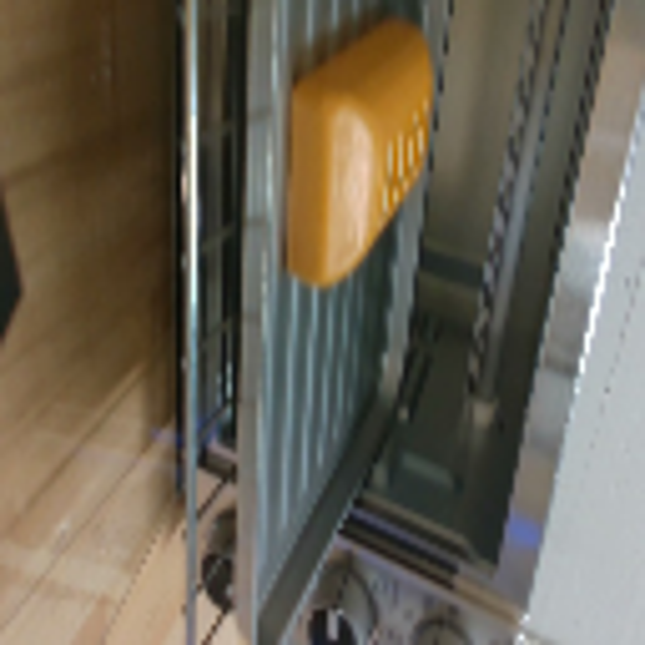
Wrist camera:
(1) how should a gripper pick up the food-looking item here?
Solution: gently pinch it by opposite sides
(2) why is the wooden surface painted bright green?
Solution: it isn't green, it's a light brown wood.
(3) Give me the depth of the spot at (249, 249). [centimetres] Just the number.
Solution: 21.1
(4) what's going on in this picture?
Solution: an orange-tan bread-like block sits on a ridged metal tray at the open front of what looks like a toaster oven with knobs.
